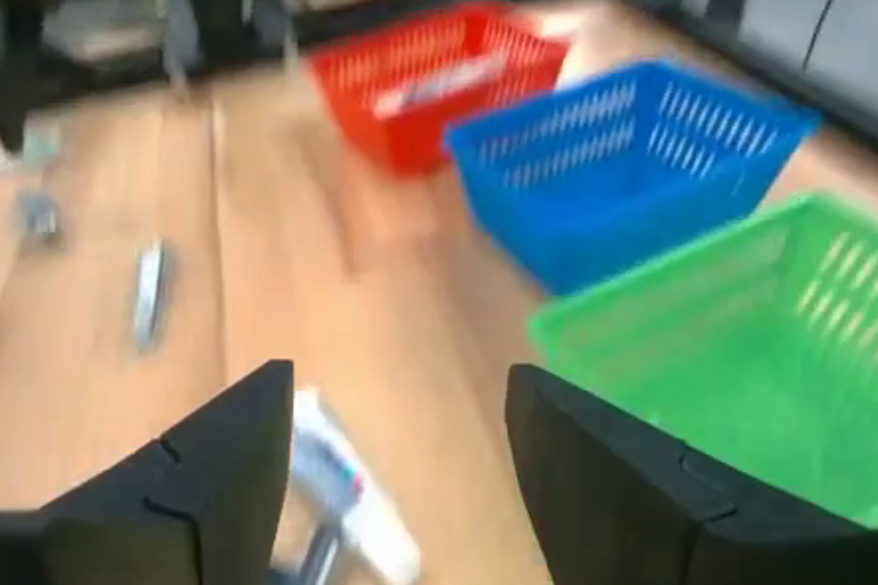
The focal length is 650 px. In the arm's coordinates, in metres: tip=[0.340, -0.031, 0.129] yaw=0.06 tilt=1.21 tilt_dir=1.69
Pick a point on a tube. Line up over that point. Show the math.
Tube: at (347, 480)
Going straight down, the gripper lands: below the picture
Error right in the picture ≈ -0.032 m
Error up in the picture ≈ 0.064 m
Picture right, in the arm's axes = (cos(yaw), sin(yaw)) = (cos(0.06), sin(0.06)) = (0.998, 0.060)
Picture up, in the arm's axes = (-sin(yaw), cos(yaw)) = (-0.060, 0.998)
Move = error right × picture right + error up × picture up = -0.032 × (0.998, 0.060) + 0.064 × (-0.060, 0.998) = (-0.036, 0.062) m
New position = tip + move = (0.340, -0.031) + (-0.036, 0.062) = (0.304, 0.031) m
Length of the move = √((-0.036)² + 0.062²) = 0.072 m
Lined up already (within 0.02 m)? 0.072 ≥ 0.02, so no
